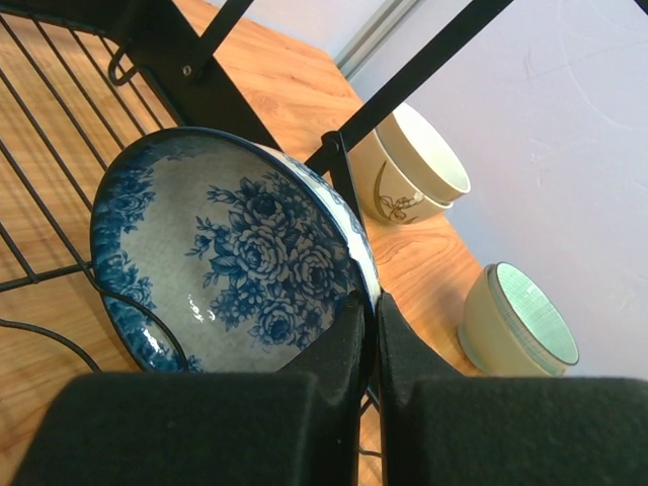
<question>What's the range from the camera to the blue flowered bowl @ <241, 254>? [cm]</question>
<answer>The camera is 18.4 centimetres from the blue flowered bowl @ <241, 254>.</answer>
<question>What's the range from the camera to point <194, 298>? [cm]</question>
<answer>The camera is 19.3 centimetres from point <194, 298>.</answer>
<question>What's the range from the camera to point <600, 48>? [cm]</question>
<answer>The camera is 51.4 centimetres from point <600, 48>.</answer>
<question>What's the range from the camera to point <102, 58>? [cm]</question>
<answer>The camera is 30.6 centimetres from point <102, 58>.</answer>
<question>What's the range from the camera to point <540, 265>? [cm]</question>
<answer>The camera is 58.4 centimetres from point <540, 265>.</answer>
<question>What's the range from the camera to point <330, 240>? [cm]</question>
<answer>The camera is 15.9 centimetres from point <330, 240>.</answer>
